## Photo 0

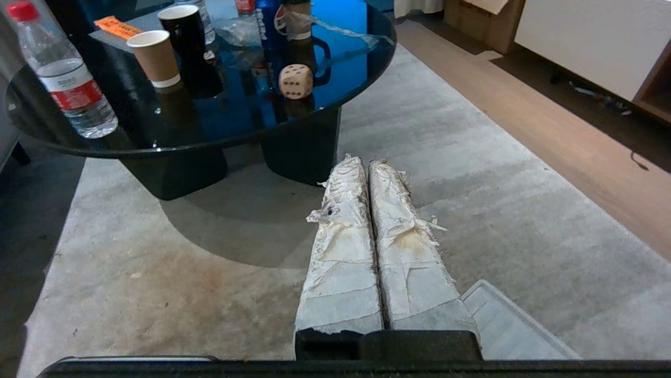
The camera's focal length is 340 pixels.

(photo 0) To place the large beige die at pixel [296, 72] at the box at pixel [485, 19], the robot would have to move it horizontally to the right in the image.
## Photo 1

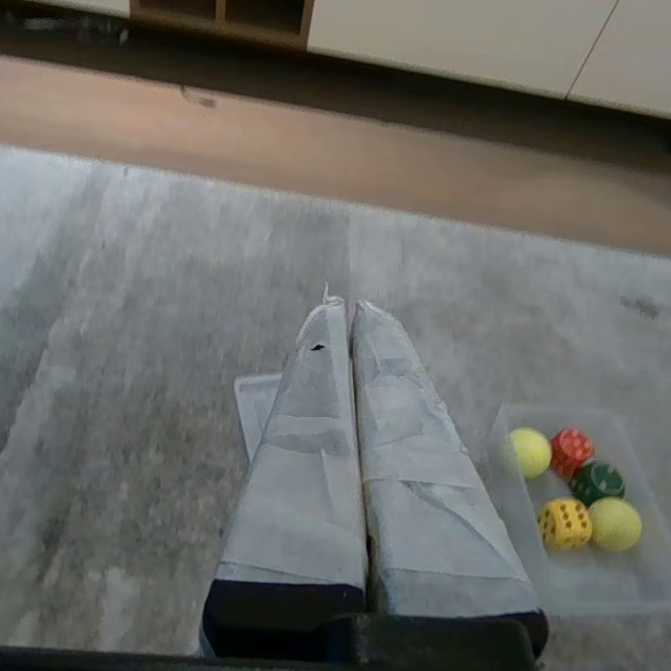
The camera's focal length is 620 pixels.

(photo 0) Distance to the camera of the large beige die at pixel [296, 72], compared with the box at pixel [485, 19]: closer.
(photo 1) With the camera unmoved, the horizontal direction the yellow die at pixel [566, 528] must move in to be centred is left.
